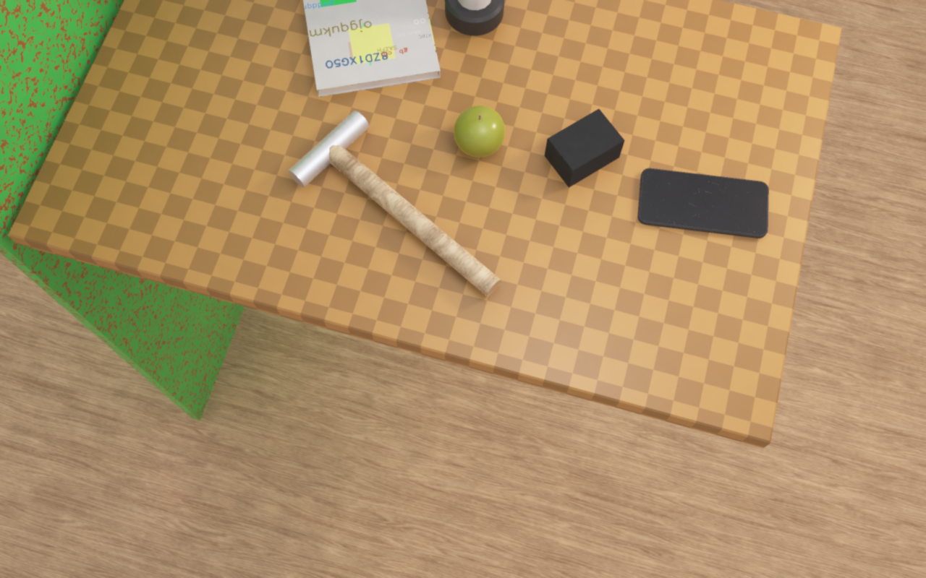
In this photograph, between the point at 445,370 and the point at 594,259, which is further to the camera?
the point at 445,370

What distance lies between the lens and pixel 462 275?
1.095 m

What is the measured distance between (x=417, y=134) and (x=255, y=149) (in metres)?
0.198

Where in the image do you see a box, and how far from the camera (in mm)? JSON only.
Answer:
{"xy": [584, 147], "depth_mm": 1116}

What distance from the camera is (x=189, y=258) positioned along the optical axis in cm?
111.3

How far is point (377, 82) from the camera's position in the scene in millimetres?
1189

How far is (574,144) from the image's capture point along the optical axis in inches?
44.02

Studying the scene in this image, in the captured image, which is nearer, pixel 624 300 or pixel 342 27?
pixel 624 300

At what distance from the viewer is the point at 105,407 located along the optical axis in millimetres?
2004

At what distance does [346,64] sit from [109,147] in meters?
0.306

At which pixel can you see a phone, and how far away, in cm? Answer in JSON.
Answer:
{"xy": [703, 203], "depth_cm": 113.0}

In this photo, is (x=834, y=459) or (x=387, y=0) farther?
(x=834, y=459)

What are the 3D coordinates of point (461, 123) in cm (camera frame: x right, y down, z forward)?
(-0.2, -19.3, 112.1)

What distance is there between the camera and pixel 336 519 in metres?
1.924

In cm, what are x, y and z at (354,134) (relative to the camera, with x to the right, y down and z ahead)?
(-13.0, -18.6, 114.9)

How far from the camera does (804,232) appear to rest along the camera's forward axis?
1.126 meters

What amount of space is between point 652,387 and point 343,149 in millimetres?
452

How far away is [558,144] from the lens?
1118 millimetres

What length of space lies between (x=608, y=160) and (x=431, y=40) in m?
0.272
